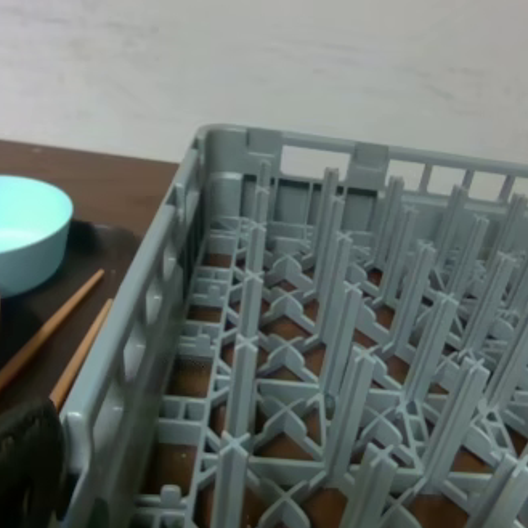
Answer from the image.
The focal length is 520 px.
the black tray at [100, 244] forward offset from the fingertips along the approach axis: 0.317 m
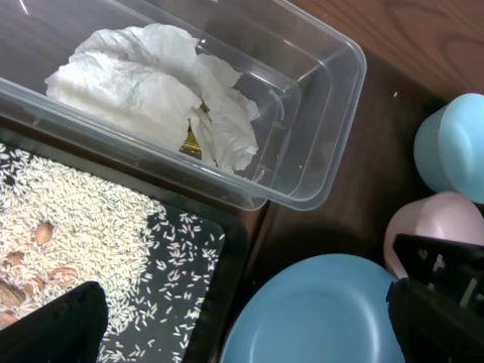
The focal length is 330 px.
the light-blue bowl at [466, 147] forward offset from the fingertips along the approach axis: 0.299 m
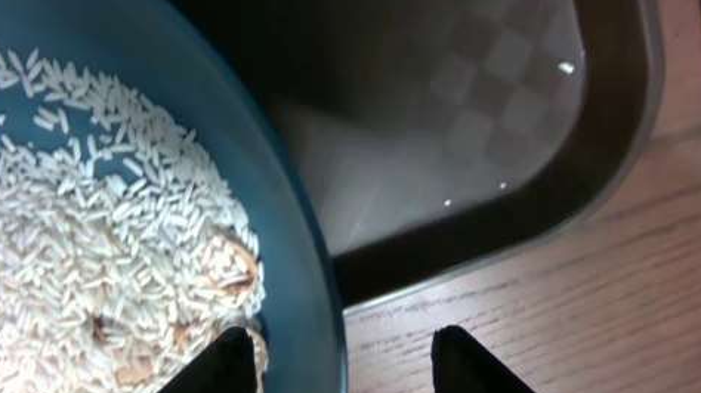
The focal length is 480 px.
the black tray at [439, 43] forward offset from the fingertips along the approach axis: 0.070 m
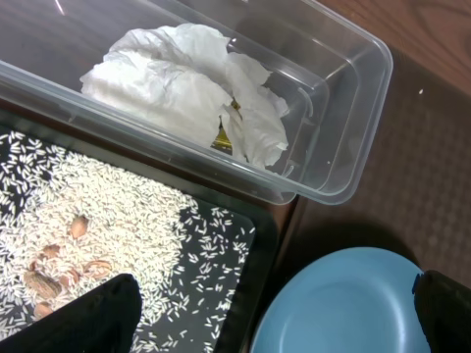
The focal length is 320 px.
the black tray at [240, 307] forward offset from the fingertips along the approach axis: 0.137 m
